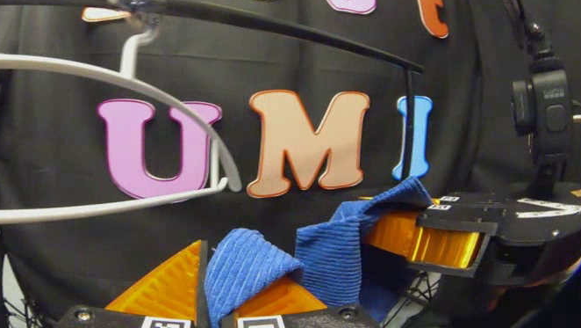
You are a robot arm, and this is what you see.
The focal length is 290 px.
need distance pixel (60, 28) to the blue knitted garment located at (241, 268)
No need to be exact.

830 mm

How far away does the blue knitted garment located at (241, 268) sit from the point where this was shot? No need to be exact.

111 mm

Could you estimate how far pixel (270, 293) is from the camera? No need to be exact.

103 mm

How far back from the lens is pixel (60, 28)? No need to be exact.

480 mm

